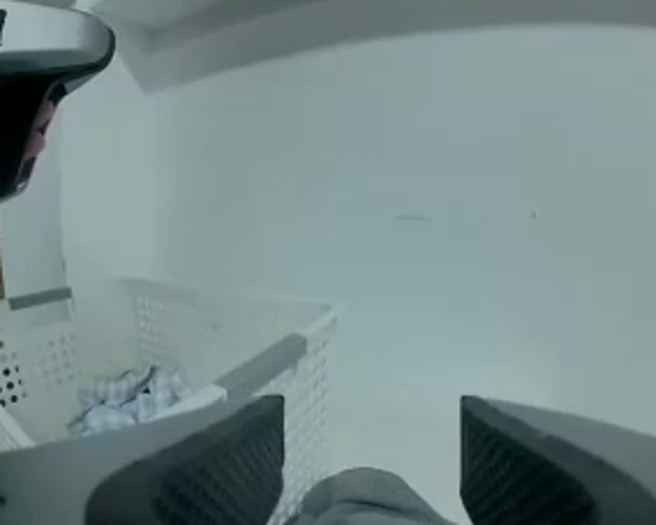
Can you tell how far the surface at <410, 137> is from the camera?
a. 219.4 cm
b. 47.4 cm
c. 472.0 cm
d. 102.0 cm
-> b
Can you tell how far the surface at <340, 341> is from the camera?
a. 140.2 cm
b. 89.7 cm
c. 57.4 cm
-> c
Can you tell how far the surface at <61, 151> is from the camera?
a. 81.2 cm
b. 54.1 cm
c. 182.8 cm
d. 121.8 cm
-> b
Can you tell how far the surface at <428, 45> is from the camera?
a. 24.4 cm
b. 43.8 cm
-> b
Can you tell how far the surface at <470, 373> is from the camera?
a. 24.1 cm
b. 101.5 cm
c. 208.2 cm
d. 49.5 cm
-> d
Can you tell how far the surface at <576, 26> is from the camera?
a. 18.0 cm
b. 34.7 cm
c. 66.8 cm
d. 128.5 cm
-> b
